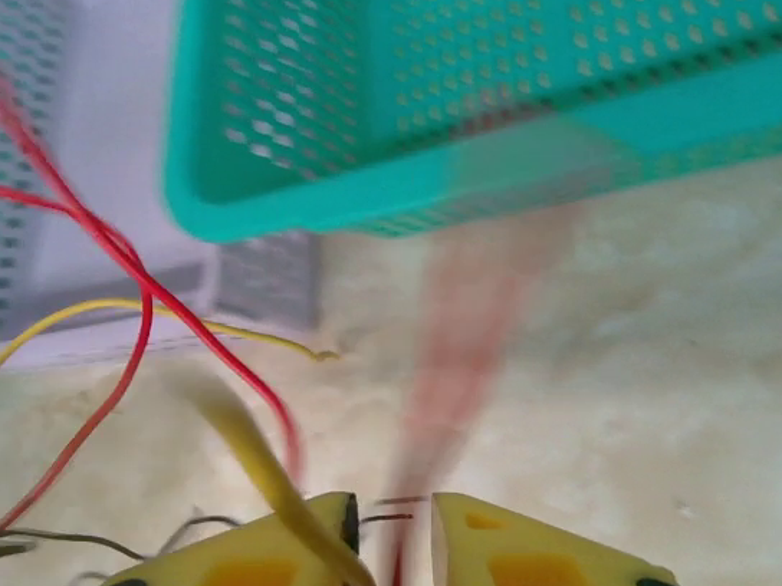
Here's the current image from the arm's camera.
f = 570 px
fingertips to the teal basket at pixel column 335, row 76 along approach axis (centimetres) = 23.1
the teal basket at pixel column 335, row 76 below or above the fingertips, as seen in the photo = above
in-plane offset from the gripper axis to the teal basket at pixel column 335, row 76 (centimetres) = 2.7 to the left, 5.3 up
